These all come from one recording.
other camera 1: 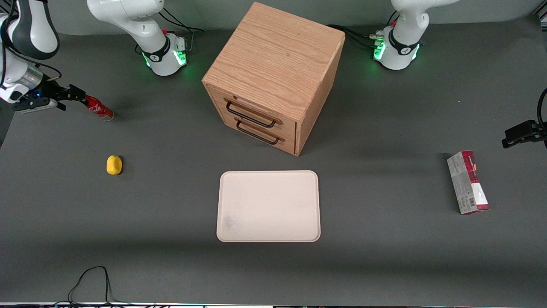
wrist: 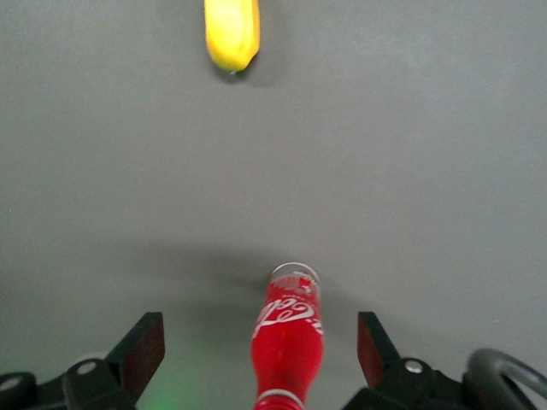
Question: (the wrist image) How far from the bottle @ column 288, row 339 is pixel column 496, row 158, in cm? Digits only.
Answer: 25.2

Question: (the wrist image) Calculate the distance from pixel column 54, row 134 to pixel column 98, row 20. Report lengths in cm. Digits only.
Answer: 11.7

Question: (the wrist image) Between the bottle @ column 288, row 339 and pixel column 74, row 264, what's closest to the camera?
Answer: bottle @ column 288, row 339

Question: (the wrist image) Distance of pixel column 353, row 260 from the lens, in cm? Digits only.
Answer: 32.4

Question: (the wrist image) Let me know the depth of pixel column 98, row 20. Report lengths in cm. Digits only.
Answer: 30.0

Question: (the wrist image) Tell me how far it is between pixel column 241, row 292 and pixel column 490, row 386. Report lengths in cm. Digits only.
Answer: 27.3

